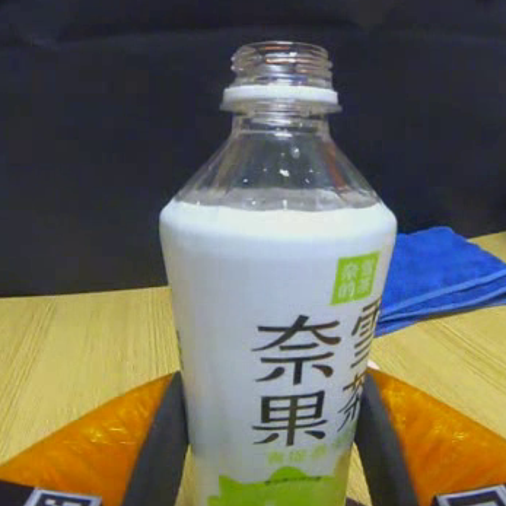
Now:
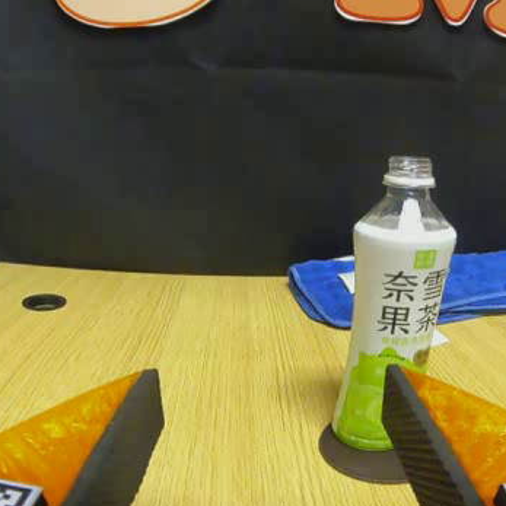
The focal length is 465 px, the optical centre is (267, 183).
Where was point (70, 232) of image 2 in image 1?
out of view
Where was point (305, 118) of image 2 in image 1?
[168, 92]
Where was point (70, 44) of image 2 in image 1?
out of view
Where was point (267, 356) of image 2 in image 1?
hidden
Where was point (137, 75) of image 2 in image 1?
out of view
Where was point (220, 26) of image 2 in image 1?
out of view
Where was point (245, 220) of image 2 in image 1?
[114, 225]
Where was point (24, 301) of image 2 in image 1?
out of view
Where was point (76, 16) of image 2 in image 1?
out of view
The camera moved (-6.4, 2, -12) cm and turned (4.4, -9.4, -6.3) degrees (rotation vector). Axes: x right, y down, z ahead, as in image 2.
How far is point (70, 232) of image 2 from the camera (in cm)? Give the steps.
In image 1: out of view, so can't triangulate
Depth by eye ≈ 62.9 cm
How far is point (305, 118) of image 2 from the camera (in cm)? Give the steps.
In image 1: (168, 92)
Lens distortion: too large to triangulate
Depth by eye ≈ 60.6 cm
